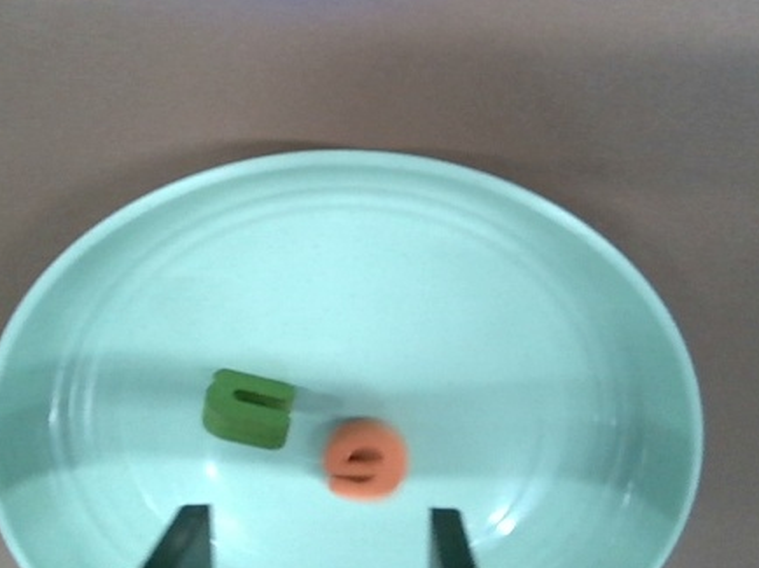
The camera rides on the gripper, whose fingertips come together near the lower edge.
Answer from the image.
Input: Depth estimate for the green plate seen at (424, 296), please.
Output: 18.4 cm
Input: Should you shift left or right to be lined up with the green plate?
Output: right
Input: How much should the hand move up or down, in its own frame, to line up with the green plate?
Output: up by 5.8 cm
